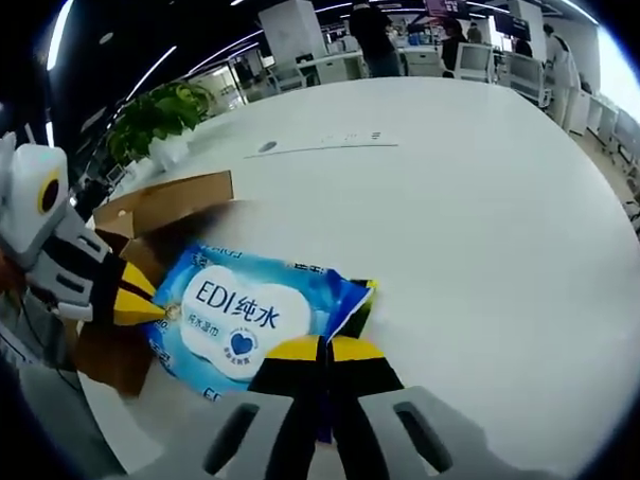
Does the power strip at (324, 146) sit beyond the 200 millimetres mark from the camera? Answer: Yes.
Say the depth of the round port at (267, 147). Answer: 413 millimetres.
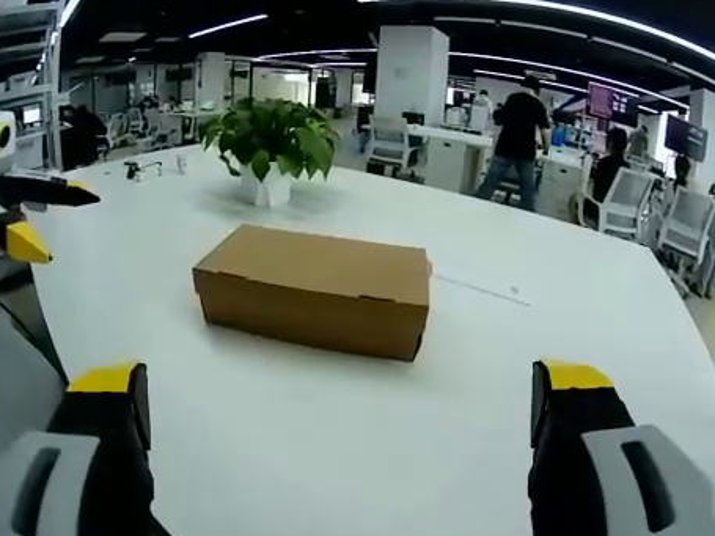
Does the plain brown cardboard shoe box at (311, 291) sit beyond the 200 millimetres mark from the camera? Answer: Yes.
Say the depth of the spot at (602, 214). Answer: 2017 millimetres.
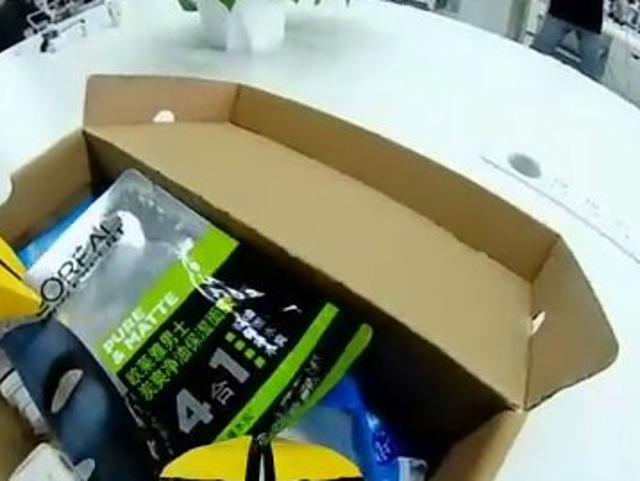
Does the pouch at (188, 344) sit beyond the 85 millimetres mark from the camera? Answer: Yes.
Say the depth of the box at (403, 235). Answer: 214 millimetres.
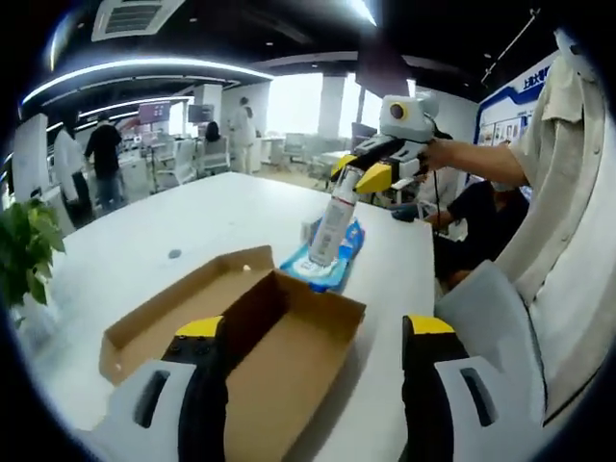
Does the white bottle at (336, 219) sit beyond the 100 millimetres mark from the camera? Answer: Yes.
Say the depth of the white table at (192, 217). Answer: 616 millimetres.
